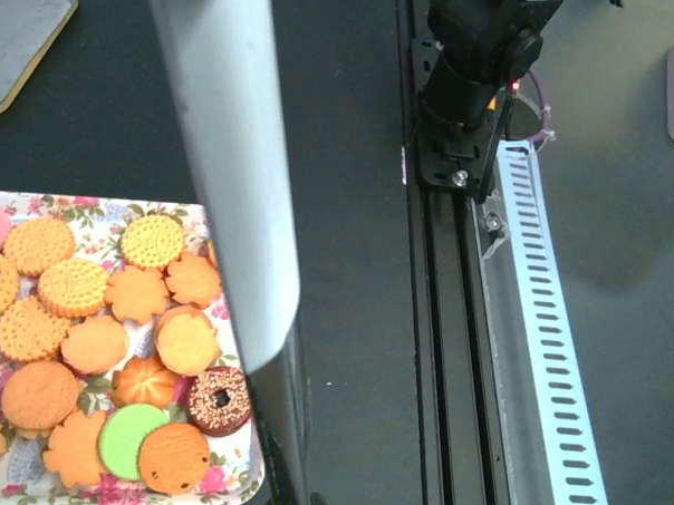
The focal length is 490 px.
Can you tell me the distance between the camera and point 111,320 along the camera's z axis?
0.321 m

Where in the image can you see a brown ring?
(218, 400)

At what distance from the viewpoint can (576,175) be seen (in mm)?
492

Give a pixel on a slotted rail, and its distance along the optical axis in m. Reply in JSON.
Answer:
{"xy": [535, 317], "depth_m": 0.404}

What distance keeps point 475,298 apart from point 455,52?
0.200 m

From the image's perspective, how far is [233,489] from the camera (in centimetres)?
30.1

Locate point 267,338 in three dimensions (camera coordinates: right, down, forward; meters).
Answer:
(-0.009, 0.011, 0.063)

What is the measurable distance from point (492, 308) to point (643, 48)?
17.44 inches

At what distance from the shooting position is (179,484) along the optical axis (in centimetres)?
28.6

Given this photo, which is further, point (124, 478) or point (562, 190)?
point (562, 190)

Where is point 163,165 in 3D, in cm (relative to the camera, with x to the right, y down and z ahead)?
(-14.8, -7.4, 40.4)

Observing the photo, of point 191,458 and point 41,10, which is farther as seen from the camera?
point 41,10

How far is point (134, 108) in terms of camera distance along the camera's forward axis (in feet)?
1.400

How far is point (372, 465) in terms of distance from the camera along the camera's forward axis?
325 mm

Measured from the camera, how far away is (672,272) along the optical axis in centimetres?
45.5

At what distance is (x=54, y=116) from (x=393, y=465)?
1.299 feet

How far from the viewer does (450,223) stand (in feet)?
1.428

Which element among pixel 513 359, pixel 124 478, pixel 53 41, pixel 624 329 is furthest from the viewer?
pixel 53 41

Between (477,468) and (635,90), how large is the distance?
47.4 centimetres
